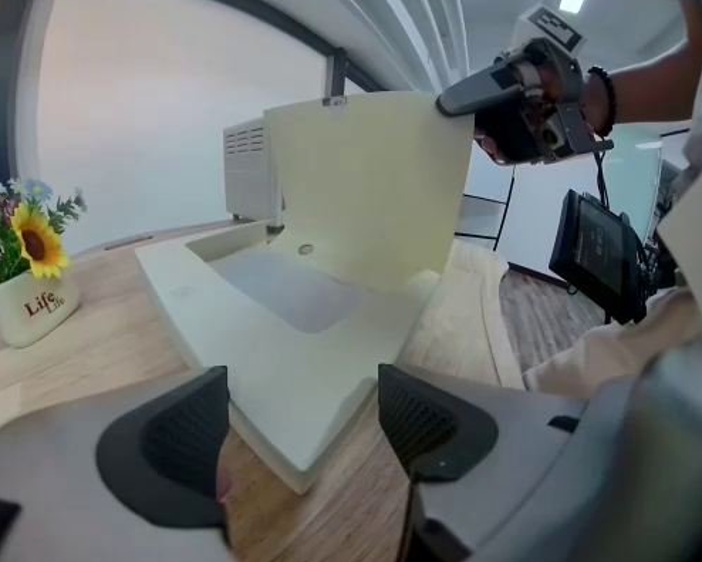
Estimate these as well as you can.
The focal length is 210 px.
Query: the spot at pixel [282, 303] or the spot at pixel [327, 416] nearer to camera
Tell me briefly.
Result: the spot at pixel [327, 416]
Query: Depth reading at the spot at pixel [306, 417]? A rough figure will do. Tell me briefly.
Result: Close to 3 inches.
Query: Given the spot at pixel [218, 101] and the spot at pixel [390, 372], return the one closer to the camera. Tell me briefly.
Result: The spot at pixel [390, 372], it seems.
